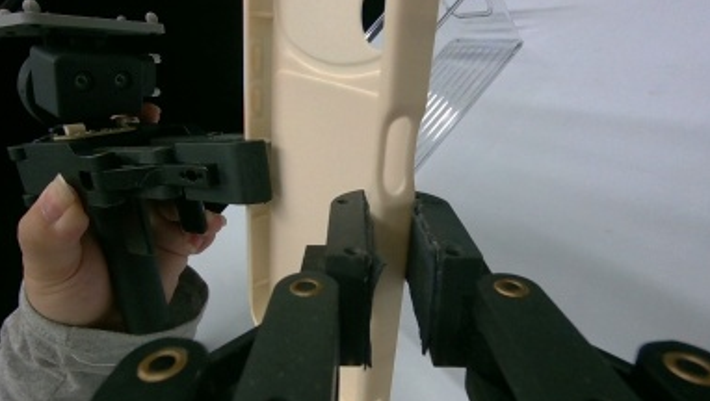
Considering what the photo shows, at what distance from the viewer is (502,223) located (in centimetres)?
24.6

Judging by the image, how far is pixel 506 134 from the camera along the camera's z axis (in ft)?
0.94

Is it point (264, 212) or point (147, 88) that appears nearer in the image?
point (264, 212)

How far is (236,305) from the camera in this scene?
1.245 ft

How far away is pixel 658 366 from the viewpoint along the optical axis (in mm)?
54

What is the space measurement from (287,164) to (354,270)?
0.277 ft

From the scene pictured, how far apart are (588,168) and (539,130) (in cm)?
4.8

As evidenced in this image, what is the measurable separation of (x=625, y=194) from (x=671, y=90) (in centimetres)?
7.2

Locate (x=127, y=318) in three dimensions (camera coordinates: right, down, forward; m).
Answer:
(-0.122, 0.063, 0.215)

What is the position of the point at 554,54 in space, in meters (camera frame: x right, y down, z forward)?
(0.151, -0.110, 0.305)

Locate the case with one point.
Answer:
[318, 97]

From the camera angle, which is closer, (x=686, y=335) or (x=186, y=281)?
(x=686, y=335)

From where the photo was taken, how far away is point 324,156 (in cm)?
12.2

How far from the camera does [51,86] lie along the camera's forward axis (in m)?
0.18

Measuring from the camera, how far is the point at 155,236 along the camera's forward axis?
22.0 cm

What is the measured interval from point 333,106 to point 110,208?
0.13m

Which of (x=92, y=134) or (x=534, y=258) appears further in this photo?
(x=534, y=258)

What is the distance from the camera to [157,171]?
156 millimetres
